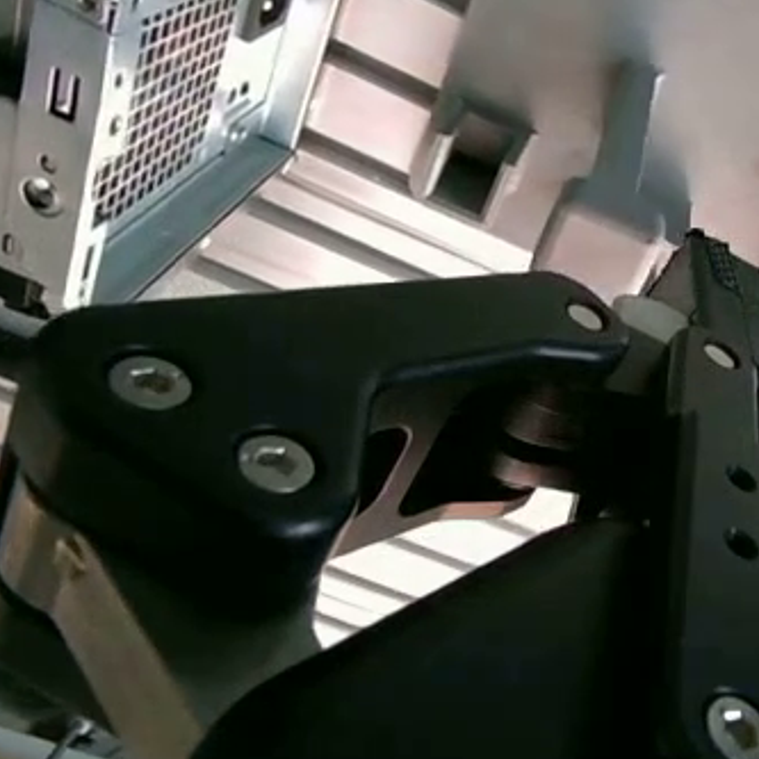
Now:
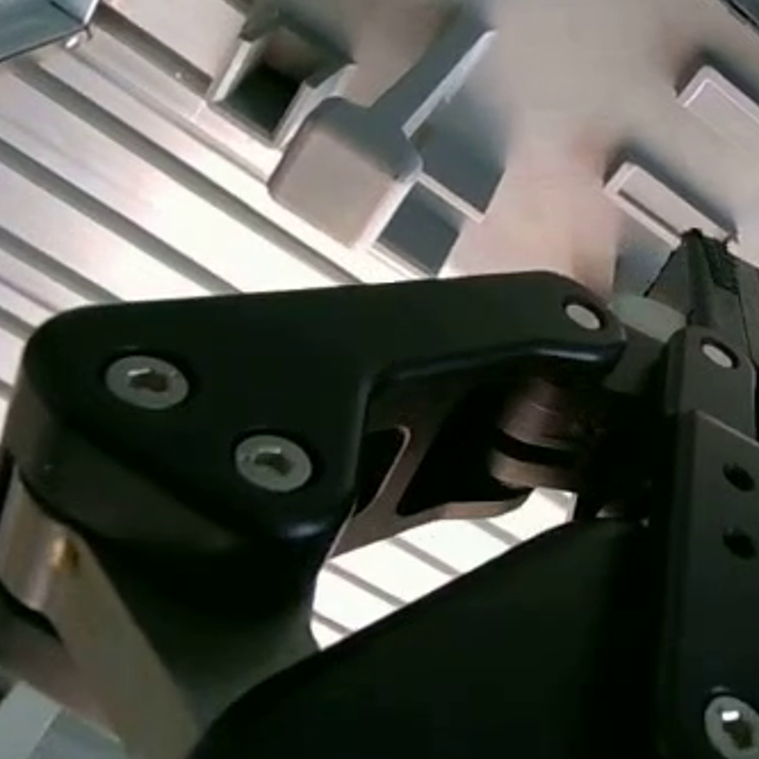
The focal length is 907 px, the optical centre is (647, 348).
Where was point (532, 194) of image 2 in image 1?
[721, 222]
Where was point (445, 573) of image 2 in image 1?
hidden
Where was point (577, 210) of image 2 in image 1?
out of view
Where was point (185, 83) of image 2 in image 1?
[388, 185]
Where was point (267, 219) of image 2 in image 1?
hidden
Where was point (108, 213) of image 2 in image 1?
hidden
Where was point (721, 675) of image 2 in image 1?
on the gripper
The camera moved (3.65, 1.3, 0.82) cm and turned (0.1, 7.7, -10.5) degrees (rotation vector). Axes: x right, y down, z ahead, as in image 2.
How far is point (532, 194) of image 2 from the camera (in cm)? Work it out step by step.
Match in image 1: (721, 222)
Lens distortion: small
With the camera's turn undone = (721, 222) rotated by (-0.1, -7.7, 10.5) degrees = (621, 228)
Parallax in x = 621 − 532 = 89 px
Pixels from centre = 621 − 647 = -26 px
Depth = (focal length × move right − pixels from centre × move ahead) / parallax = (907 × 3.65 − (-26) × 0.82) / 89 = (3310.55 − (-21.32)) / 89 = 3331.87 / 89 = 37.4 cm
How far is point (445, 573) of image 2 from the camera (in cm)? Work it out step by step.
Match in image 1: hidden, so can't triangulate
Estimated depth ≈ 49.3 cm
